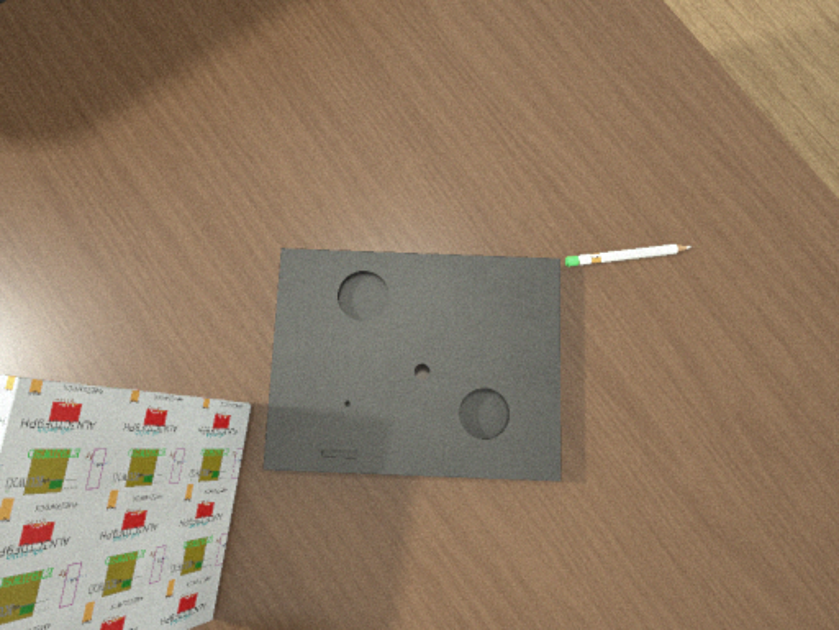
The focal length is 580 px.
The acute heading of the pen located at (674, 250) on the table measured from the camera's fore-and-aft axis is 82 deg.
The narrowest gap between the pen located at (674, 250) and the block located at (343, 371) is 9 millimetres.
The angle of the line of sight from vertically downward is 10 deg.
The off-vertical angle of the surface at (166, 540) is 21 deg.
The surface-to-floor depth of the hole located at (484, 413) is 14 millimetres.
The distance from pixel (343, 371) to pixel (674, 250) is 271 millimetres.
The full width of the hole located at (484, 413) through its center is 36 millimetres.
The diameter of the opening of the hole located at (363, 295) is 38 millimetres.
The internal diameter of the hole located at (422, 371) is 11 millimetres.
